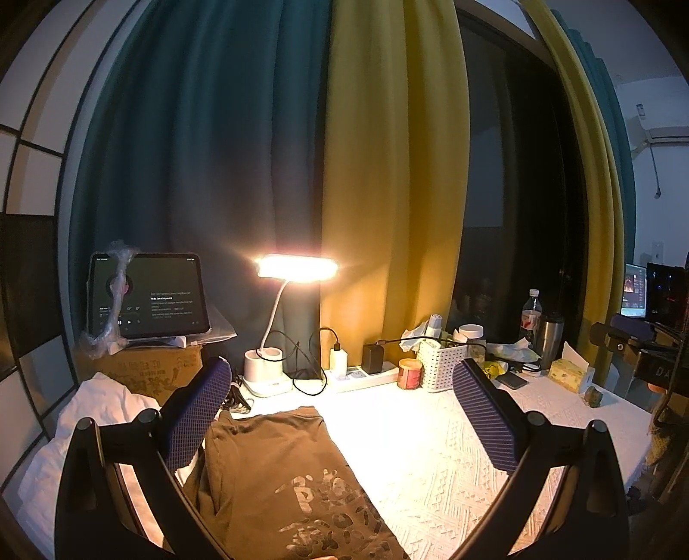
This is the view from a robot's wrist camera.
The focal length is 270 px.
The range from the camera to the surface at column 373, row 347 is 61.3 centimetres.
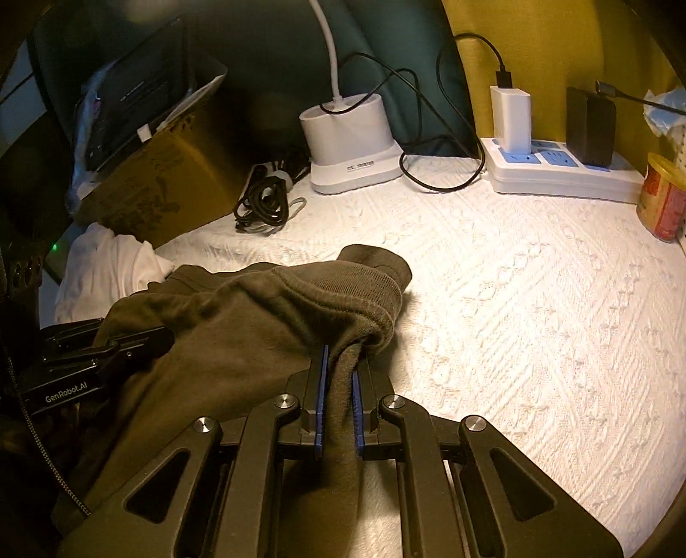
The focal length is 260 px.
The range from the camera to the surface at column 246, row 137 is 32.0 centimetres.
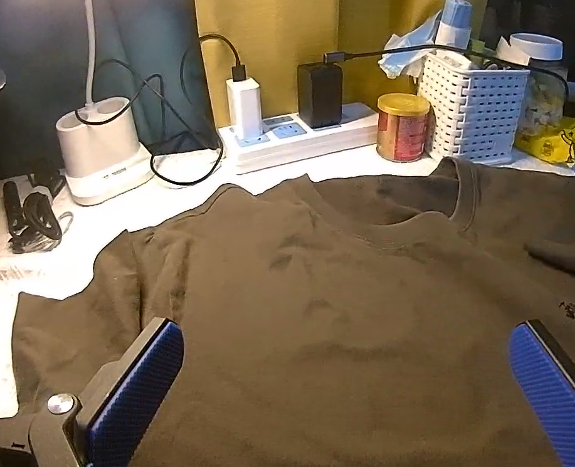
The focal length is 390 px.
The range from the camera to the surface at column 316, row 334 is 23.9 centimetres.
